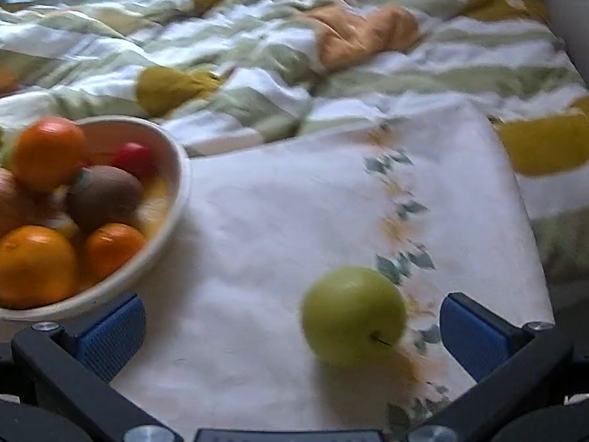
- Two claims: the small red fruit at (132, 157) is to the left of the green apple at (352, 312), or the small red fruit at (132, 157) is to the right of the green apple, from the camera's view. Which direction appears in the false claim: left or right?
- right
- Picture this frame reflected across its horizontal center line. On which side of the small red fruit at (132, 157), right or left, does the green apple land?
- right
- If a ripple spread out evenly in all directions from the camera, which object would it pass first, the small red fruit at (132, 157) or the green apple?
- the green apple
- Suppose the right side of the image were blacked out. Would the orange at (35, 266) be hidden?
- no
